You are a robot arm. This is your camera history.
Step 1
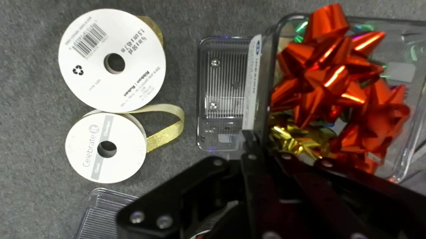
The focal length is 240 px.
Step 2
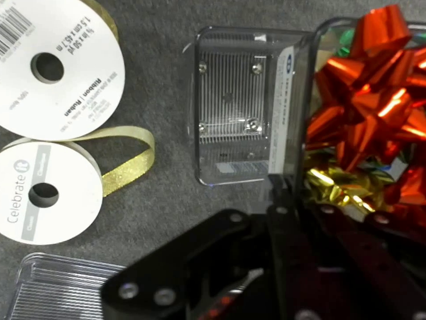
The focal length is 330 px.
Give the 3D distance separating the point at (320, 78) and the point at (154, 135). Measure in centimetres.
16.8

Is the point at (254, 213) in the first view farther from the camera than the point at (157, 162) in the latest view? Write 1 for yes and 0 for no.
0

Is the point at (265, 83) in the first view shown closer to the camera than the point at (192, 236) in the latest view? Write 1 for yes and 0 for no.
0

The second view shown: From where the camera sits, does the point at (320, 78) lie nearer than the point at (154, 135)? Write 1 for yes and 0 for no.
1

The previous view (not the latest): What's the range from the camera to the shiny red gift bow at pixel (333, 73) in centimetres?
13.6

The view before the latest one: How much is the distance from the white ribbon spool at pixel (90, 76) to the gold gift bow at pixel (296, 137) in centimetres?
20.1

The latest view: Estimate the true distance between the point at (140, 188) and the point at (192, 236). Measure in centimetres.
18.9

